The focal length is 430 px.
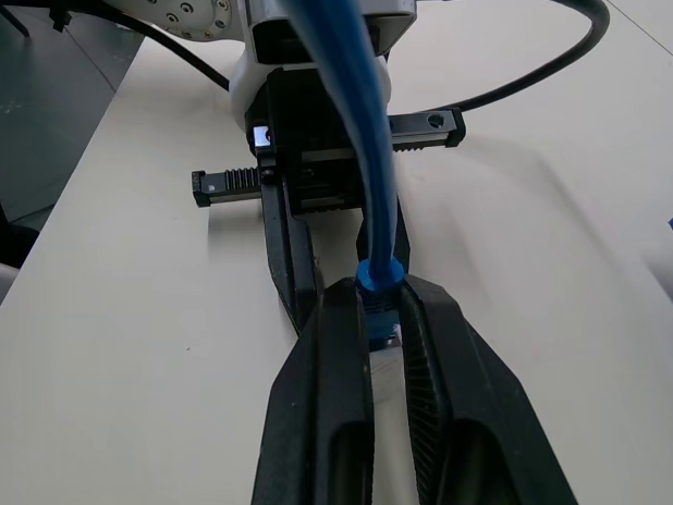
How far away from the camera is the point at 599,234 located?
0.208 m

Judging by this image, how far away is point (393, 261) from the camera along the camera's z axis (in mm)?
93

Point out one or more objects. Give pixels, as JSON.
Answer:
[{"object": "blue cable", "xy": [351, 98]}]

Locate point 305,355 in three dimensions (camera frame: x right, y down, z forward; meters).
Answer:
(-0.005, 0.017, 0.071)

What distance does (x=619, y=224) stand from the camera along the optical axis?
21.2 cm

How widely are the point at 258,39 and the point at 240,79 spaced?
2.8 centimetres

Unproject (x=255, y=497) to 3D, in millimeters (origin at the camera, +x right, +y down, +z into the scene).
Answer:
(-10, 31, 55)

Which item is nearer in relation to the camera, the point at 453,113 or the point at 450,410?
the point at 450,410

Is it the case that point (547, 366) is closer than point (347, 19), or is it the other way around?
point (347, 19)

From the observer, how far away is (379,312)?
99 mm

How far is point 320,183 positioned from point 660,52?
0.303 meters

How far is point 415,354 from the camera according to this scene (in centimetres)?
7.6

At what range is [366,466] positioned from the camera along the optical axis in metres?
0.061

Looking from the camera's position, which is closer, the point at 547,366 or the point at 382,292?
the point at 382,292

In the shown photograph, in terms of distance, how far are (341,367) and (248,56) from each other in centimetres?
11.7

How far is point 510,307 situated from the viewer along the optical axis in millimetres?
182

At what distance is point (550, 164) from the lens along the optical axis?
0.232 meters

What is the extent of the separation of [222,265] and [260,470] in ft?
0.437
